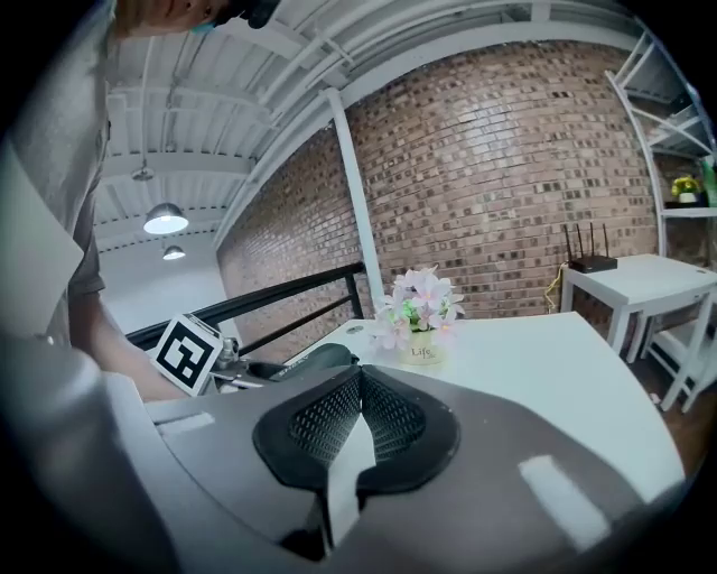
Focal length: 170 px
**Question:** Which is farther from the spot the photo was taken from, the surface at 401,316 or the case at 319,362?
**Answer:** surface at 401,316

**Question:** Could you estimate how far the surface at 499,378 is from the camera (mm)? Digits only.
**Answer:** 226

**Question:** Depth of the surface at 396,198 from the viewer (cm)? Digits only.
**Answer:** 109.5

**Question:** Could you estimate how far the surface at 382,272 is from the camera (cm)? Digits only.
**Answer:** 130.8

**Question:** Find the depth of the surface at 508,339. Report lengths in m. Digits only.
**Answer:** 0.311

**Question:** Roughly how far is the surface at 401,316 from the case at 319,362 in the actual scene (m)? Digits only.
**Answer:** 0.159

